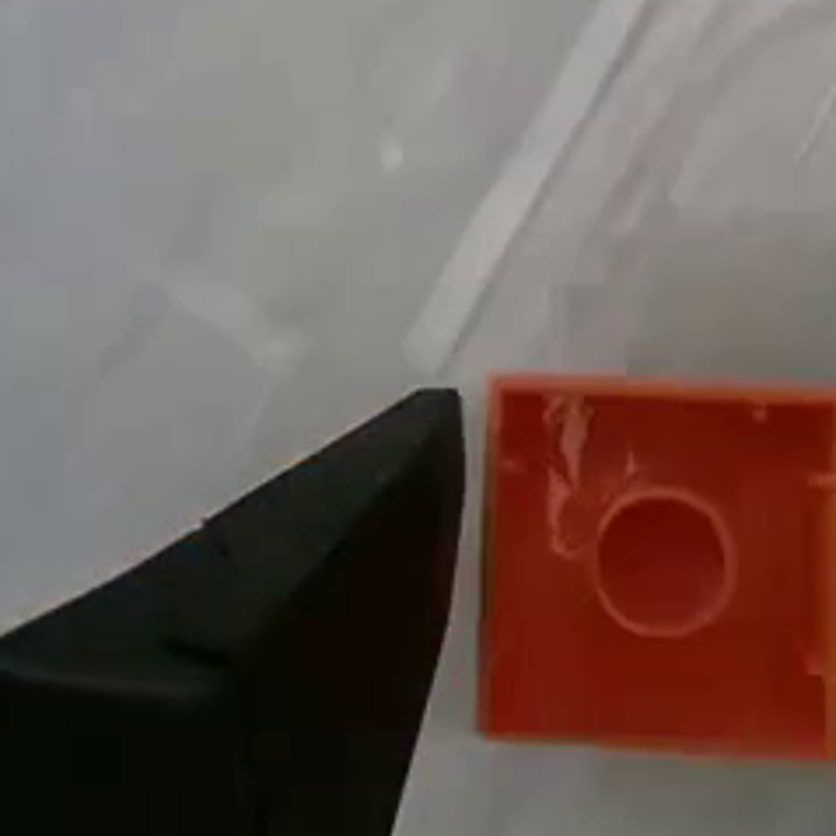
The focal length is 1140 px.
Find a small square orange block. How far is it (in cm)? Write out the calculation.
Location: (666, 487)
Endpoints: (659, 745), (672, 382)
Size in pixels = √((672 − 659)² + (745 − 382)²) = 363 px
Physical size ≈ 3.1 cm
Depth = focal length × physical size ÷ size in pixels = 1140 × 3.1 ÷ 363 = 9.7 cm
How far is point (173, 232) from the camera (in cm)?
13.1
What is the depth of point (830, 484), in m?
0.097
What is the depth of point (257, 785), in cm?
6.3
